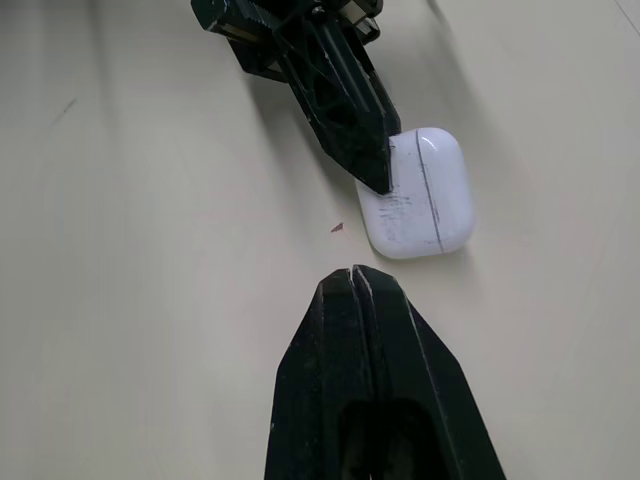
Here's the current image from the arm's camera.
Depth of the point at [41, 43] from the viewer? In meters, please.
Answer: 0.207 m
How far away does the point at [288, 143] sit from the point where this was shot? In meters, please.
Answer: 0.197 m
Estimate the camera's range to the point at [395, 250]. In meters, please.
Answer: 0.170 m
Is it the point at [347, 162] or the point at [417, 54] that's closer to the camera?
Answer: The point at [347, 162]
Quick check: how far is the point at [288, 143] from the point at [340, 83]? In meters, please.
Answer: 0.055 m
